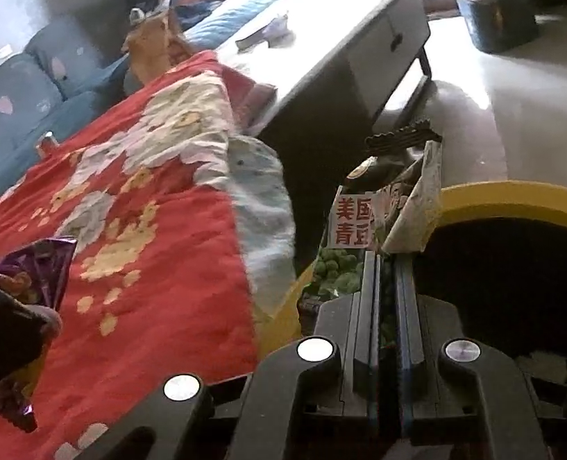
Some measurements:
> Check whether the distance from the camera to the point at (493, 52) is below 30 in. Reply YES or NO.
NO
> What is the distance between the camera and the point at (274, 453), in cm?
approximately 6.0 cm
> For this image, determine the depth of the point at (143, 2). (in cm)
approximately 237.6 cm
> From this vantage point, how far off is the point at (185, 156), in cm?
approximately 40.3 cm
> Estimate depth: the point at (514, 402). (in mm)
approximately 61 mm
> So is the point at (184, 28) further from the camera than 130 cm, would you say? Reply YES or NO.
YES
